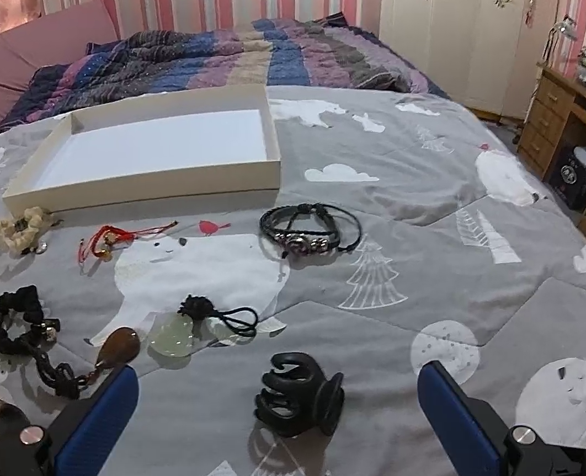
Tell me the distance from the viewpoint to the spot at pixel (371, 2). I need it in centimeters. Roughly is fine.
approx. 213 centimeters
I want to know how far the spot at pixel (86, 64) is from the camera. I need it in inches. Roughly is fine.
approx. 56 inches
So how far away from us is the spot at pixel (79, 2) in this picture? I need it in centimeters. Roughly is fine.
approx. 191 centimeters
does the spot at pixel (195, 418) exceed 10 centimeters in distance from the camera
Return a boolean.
true
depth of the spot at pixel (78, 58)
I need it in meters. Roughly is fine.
approx. 1.87 meters
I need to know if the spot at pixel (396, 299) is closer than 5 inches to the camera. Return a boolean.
false
